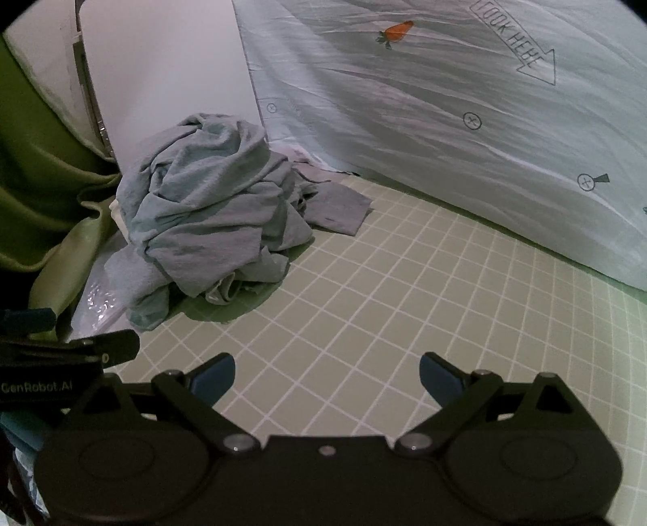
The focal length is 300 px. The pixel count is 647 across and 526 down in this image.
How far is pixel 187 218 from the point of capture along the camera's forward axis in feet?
1.064

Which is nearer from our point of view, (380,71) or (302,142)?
(380,71)

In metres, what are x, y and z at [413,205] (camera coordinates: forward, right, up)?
(0.522, 0.147, 0.144)

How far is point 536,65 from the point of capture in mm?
232

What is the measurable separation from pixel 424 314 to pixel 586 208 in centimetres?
29.7

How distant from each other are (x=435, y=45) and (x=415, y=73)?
0.060m

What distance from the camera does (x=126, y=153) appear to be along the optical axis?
45.6cm

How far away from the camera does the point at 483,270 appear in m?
0.391

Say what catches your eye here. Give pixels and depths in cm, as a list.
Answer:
- green grid mat [404,307]: 35.6 cm
- orange carrot [398,30]: 32.0 cm
- pale blue sheet [445,121]: 38.5 cm

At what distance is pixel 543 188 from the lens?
34.3cm

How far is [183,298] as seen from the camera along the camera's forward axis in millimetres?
394

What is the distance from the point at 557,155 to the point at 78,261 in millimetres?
737

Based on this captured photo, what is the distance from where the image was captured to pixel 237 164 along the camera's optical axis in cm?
34.0

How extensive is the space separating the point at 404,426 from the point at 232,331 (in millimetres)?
223

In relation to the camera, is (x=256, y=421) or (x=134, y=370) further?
(x=134, y=370)

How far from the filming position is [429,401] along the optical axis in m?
0.266

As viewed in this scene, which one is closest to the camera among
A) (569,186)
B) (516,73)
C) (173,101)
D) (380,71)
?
(516,73)

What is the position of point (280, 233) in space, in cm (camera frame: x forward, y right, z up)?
(40.7, -7.1, 7.0)
